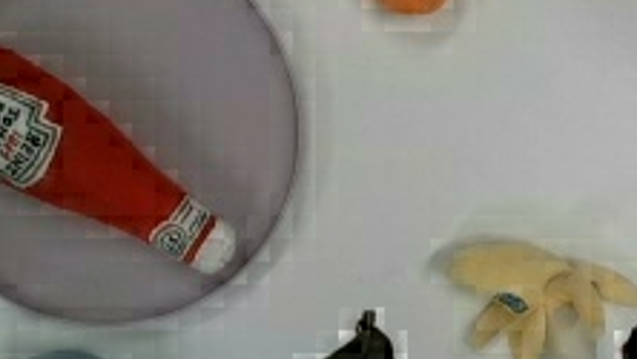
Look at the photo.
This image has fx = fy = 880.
How far apart are the banana seen at (532, 288) and point (38, 170) in real space, point to point? Reply in plain English. approx 31.6 centimeters
Guess how far the banana seen at (532, 288) is from the lens. Reply in plain English. Approximately 57.3 centimeters.
Quick one: depth of point (30, 305)? Reply in plain English. It's 58.3 centimeters away.
